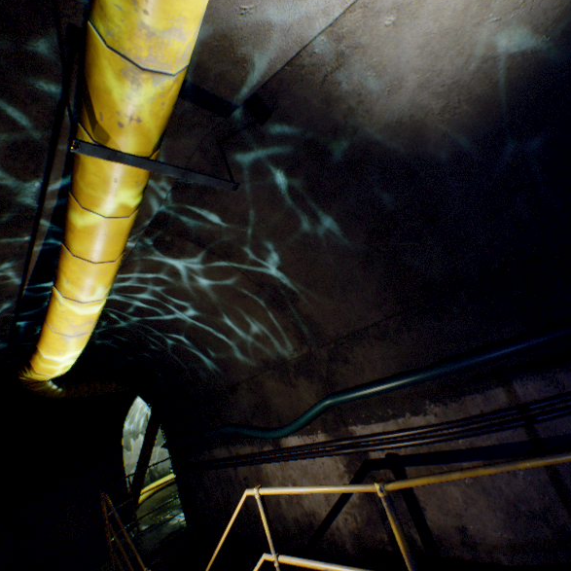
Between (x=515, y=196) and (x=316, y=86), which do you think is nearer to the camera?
(x=316, y=86)

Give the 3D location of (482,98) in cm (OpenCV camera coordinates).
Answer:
(148, -140, 241)

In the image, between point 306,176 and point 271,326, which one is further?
point 271,326

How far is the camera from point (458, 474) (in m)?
1.69

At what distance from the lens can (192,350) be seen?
16.9 ft

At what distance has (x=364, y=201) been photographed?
2.85 meters

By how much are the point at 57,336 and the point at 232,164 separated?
2.19 metres

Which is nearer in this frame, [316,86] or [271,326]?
[316,86]

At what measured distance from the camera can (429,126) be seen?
2.47 metres

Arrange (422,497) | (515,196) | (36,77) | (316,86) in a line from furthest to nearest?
(422,497), (515,196), (316,86), (36,77)

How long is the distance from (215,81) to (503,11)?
6.29ft

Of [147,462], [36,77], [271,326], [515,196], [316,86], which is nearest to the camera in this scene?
[36,77]

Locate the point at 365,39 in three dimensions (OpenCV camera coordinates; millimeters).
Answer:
(507, -1570, 2035)

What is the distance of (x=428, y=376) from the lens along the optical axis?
2.92m

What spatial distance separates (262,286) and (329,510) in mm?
2931

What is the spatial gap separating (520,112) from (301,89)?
1.74 meters

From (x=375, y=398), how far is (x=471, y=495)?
3.64 ft

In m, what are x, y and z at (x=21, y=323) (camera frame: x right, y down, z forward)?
(-3.33, 0.48, 3.83)

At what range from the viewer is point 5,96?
161 centimetres

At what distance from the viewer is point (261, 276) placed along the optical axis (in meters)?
3.66

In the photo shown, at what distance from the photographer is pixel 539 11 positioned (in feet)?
6.99

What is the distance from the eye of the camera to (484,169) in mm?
2647

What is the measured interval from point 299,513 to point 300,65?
5052mm
